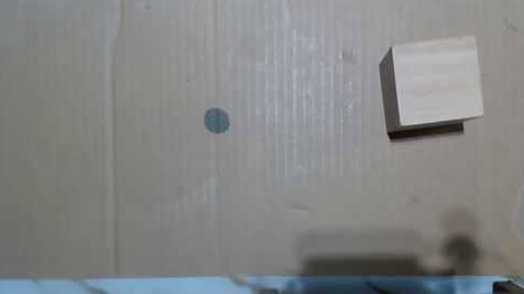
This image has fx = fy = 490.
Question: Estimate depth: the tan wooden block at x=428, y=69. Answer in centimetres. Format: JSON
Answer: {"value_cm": 36}

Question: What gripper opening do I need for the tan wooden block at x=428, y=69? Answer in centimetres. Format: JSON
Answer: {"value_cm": 7}

